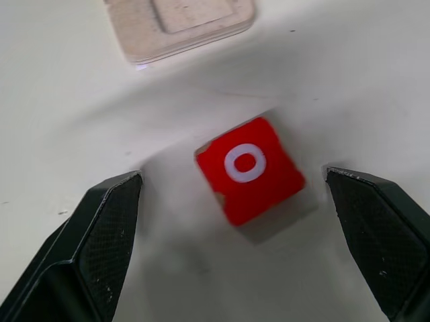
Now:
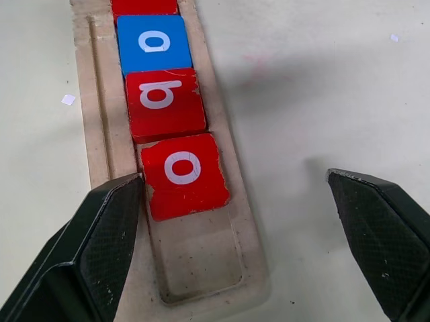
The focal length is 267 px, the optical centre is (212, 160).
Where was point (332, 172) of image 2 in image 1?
on the gripper
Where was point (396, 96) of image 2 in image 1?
out of view
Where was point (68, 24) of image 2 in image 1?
out of view
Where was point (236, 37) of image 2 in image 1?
out of view
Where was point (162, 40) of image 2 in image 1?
out of view
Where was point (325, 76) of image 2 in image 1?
out of view
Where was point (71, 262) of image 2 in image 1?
on the gripper
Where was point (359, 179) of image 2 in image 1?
on the gripper
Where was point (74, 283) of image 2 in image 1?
on the gripper
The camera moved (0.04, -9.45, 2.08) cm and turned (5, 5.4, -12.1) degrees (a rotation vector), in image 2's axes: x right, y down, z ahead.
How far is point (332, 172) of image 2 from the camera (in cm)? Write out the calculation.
Same point in image 1: it moves with the camera, so can't triangulate
Depth by eye ≈ 9.8 cm
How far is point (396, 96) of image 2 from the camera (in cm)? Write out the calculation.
Same point in image 1: out of view, so can't triangulate
Depth by eye ≈ 14.8 cm
